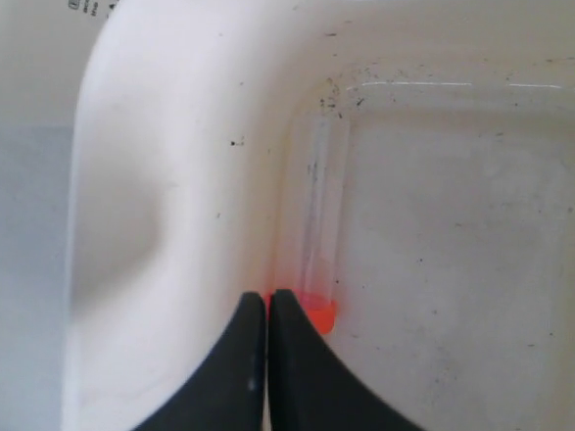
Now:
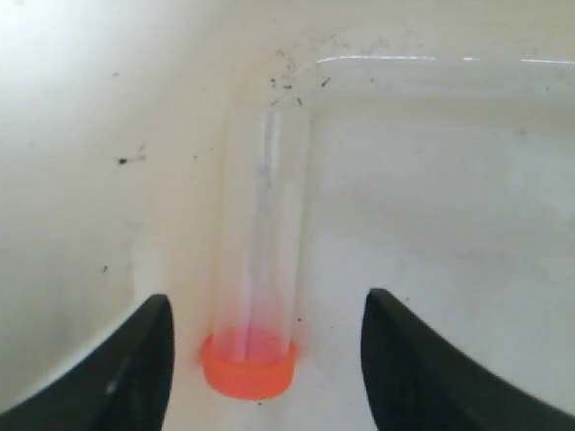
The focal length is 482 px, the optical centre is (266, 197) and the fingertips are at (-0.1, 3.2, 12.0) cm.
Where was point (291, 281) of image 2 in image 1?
[332, 251]
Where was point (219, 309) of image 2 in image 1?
[279, 271]
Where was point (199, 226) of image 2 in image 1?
[268, 204]
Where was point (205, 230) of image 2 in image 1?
[271, 208]
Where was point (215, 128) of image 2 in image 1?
[282, 133]
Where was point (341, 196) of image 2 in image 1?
[370, 185]
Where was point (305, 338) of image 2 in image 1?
[341, 296]
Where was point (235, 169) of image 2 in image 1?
[293, 166]
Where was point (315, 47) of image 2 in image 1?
[354, 77]
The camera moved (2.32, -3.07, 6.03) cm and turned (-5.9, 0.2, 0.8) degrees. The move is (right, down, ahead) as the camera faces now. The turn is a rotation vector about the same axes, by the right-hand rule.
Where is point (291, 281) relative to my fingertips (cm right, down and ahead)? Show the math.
Match in image 1: (332, 251)
Lens distortion: small
Without the rotation = (332, 251) rotated by (5.9, -0.2, -0.8) degrees = (330, 200)
Shift in y = 200 - 281 = -81 px
Pixels from centre = 200 - 197 = 3 px
Depth = (focal length * move down - pixels from centre * move ahead) / shift = (482 * (-3.07) - 3 * 6.03) / (-81) = (-1479.74 - 18.09) / (-81) = -1497.83 / (-81) = 18.5 cm
Right of the camera = (x - centre x) * depth / focal length = (291 - 266) * 18.5 / 482 = 1.0 cm
Down from the camera = (y - centre y) * depth / focal length = (281 - 197) * 18.5 / 482 = 3.2 cm
From the fingertips = (right, down, depth) - fingertips = (1.0, 3.2, 18.5) - (-0.1, 3.2, 12.0) = (1.1, 0.0, 6.5) cm
Between the fingers? no
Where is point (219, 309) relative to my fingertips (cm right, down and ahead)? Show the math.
Match in image 1: (279, 271)
Lens distortion: small
Without the rotation = (279, 271) rotated by (5.9, -0.2, -0.8) degrees = (278, 221)
Shift in y = 221 - 309 = -88 px
Pixels from centre = 221 - 197 = 24 px
Depth = (focal length * move down - pixels from centre * move ahead) / shift = (482 * (-3.07) - 24 * 6.03) / (-88) = (-1479.74 - 144.72) / (-88) = -1624.46 / (-88) = 18.5 cm
Right of the camera = (x - centre x) * depth / focal length = (219 - 266) * 18.5 / 482 = -1.8 cm
Down from the camera = (y - centre y) * depth / focal length = (309 - 197) * 18.5 / 482 = 4.3 cm
From the fingertips = (right, down, depth) - fingertips = (-1.8, 4.3, 18.5) - (-0.1, 3.2, 12.0) = (-1.7, 1.1, 6.5) cm
Between the fingers? no
